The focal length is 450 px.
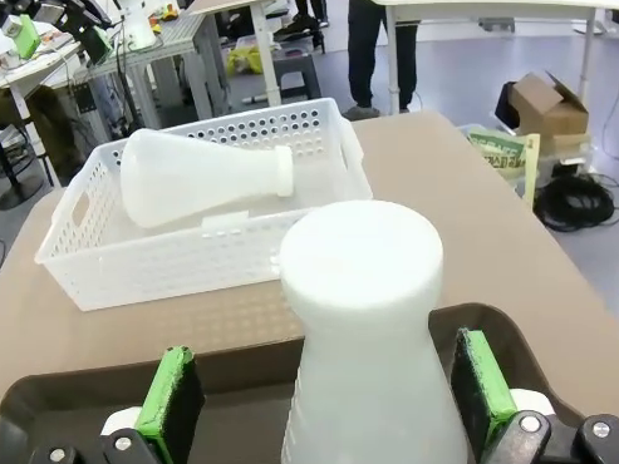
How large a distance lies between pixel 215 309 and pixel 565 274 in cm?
30.2

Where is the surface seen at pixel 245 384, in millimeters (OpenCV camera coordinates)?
(-45, 106, 302)

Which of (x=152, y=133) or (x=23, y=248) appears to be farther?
(x=23, y=248)

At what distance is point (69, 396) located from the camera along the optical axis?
29.7cm

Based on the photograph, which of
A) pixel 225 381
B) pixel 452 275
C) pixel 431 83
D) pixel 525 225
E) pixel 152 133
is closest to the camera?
pixel 225 381

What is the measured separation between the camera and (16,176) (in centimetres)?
276.9

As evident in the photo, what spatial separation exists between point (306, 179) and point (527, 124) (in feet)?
5.620

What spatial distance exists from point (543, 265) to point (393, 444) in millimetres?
271

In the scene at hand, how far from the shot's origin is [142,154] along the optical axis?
43.1 centimetres

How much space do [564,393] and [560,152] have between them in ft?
6.047

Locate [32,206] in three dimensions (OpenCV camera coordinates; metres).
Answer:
(-1.689, -0.167, 2.411)

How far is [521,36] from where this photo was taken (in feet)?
12.703

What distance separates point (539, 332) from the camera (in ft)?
1.006

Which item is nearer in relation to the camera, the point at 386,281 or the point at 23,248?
the point at 386,281

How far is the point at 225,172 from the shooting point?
0.443 m

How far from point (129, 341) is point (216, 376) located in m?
0.105

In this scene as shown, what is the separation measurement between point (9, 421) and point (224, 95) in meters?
2.656

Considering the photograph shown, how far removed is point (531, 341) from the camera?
0.990 ft

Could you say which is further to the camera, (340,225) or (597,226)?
(597,226)

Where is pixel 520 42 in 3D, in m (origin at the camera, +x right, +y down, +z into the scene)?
(1.983, -1.817, 3.728)

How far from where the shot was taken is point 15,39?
0.294 metres

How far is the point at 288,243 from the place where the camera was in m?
0.146

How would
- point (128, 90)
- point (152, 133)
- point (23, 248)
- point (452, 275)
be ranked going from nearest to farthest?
point (452, 275)
point (152, 133)
point (23, 248)
point (128, 90)
